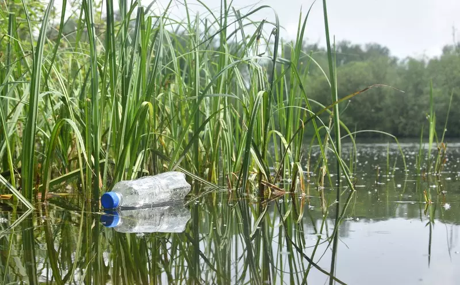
> What's the camera's distance to the bottle body at (147, 191)?
Around 5.0 ft.
> What is the distance between the blade of grass bending at (249, 141) and the bottle body at (147, 191), measured point to point?
Looks like 0.8 ft.
> Quick one: the spot at (163, 162) or the spot at (27, 153), which is farther out from the camera?
The spot at (163, 162) is the farther one.
> What depth would a depth sensor at the camera report for the blade of grass bending at (249, 141)?
Roughly 4.8 ft.
> What's the straight distance from the spot at (147, 201) over to the spot at (30, 140)?
Estimated: 0.9 ft.
> Between the spot at (163, 162) and the spot at (27, 153), how far is it?
My estimate is 1.6 ft.
> What is the distance between the camera and the spot at (30, 140)?
About 4.5 ft.
> Check: the spot at (147, 201) nearer than 3 ft to camera?
No.
